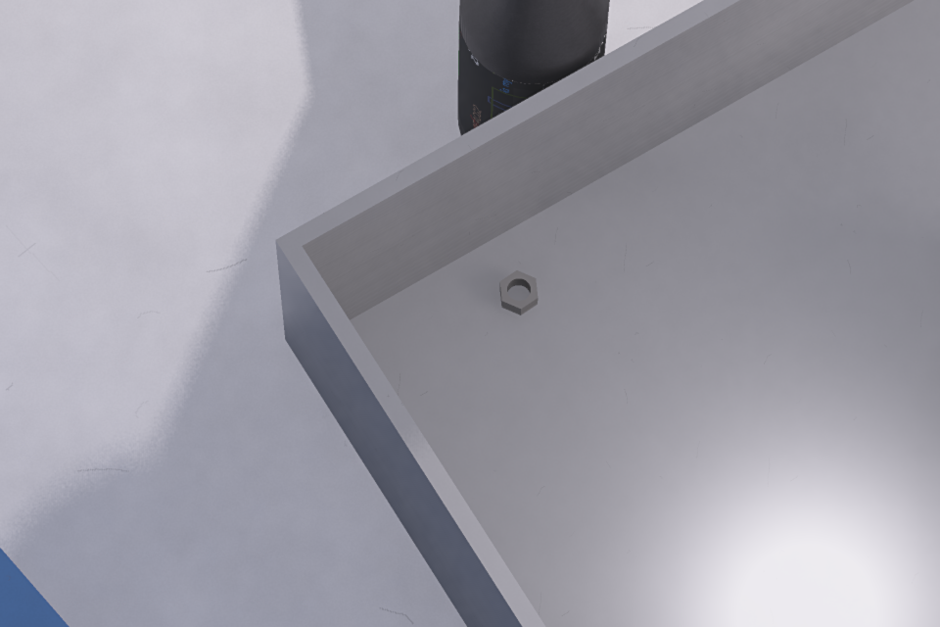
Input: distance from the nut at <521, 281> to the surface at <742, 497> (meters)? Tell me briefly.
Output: ~0.14 meters
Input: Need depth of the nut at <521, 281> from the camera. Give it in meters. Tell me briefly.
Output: 1.79 meters, roughly.
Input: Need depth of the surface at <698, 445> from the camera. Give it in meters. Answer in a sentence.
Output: Its depth is about 1.77 meters.
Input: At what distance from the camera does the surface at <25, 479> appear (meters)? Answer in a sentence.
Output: The camera is 1.76 meters from the surface at <25, 479>.
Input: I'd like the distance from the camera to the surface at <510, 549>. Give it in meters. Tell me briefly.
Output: Depth: 1.75 meters.
